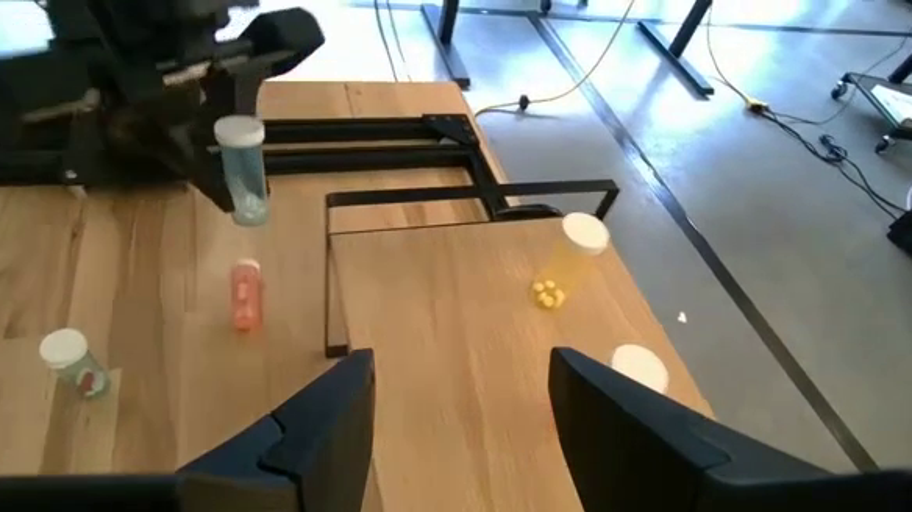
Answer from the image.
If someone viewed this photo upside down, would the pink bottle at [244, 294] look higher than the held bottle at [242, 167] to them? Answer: Yes
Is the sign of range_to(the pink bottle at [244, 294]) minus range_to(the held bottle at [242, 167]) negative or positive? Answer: Positive
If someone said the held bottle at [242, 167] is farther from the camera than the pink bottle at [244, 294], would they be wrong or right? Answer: Wrong
